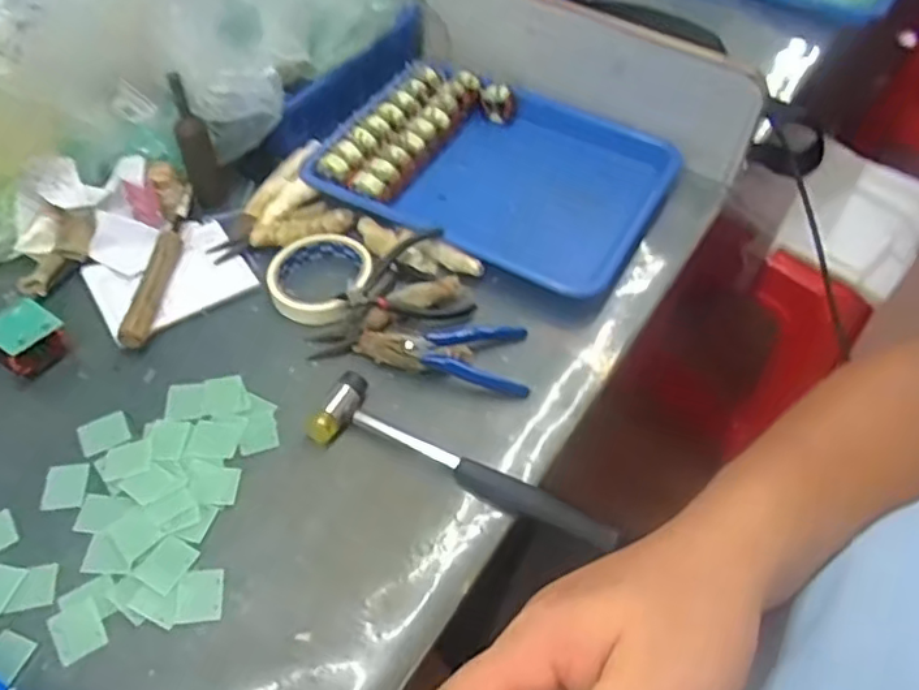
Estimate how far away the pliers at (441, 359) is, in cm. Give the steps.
Edge pixels: (372, 334), (527, 334)
Real span parallel to the image plane ≈ 13.1 cm
Span in pixels = 527 − 372 = 155 px
Focal length ≈ 730 px
Depth = focal length × real span / span in pixels = 730 × 13.1 / 155 = 61.7 cm
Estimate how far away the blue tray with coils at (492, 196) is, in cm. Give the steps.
Edge pixels: (357, 110), (645, 232)
Real span parallel to the image plane ≈ 32.0 cm
Span in pixels = √((645 − 357)² + (232 − 110)²) = 313 px
Depth = focal length × real span / span in pixels = 730 × 32.0 / 313 = 74.6 cm
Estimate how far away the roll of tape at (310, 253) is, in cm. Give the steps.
Edge pixels: (265, 274), (370, 274)
Real span parallel to the image plane ≈ 9.6 cm
Span in pixels = 370 − 265 = 105 px
Depth = focal length × real span / span in pixels = 730 × 9.6 / 105 = 66.7 cm
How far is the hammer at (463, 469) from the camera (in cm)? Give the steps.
Edge pixels: (335, 386), (608, 551)
Real span parallel to the image plane ≈ 24.4 cm
Span in pixels = √((608 − 335)² + (551 − 386)²) = 319 px
Depth = focal length × real span / span in pixels = 730 × 24.4 / 319 = 55.8 cm
